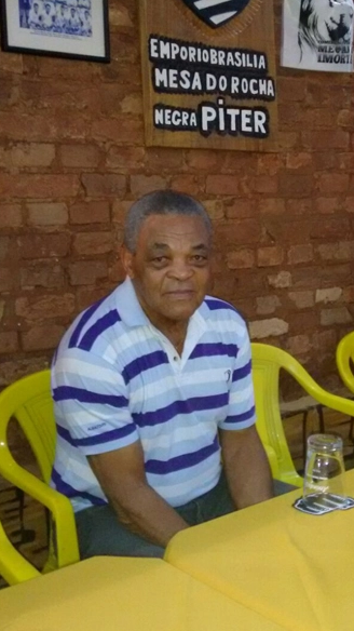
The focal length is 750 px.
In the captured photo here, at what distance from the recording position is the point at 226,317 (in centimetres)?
226

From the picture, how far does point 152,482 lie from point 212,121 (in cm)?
149

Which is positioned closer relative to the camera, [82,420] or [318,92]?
[82,420]

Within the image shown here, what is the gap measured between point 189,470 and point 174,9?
5.66ft

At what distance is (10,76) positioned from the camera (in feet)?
7.98

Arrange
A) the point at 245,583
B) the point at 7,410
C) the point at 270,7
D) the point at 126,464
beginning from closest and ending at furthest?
1. the point at 245,583
2. the point at 126,464
3. the point at 7,410
4. the point at 270,7

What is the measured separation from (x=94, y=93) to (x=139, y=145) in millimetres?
254

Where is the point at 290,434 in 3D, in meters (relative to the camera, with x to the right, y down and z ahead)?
(0.49, 0.52, 3.25)

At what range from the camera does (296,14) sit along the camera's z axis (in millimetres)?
3147

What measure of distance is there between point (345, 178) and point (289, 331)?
2.54 ft

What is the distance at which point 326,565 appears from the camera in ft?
4.46

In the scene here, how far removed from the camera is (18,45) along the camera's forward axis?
242 cm

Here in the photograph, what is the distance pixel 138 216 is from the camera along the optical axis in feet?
6.81

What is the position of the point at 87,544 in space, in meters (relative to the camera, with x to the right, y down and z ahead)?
(-0.24, 0.60, 2.02)

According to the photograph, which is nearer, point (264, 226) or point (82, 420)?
point (82, 420)

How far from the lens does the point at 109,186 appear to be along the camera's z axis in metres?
2.69

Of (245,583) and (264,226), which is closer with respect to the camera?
(245,583)

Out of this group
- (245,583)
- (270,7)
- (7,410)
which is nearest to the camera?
(245,583)

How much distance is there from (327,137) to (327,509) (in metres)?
2.14

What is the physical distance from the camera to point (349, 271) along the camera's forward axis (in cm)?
348

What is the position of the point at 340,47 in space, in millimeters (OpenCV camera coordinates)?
(740, -1213, 3293)

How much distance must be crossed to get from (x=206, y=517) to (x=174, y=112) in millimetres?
1491

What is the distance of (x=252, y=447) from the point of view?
7.30ft
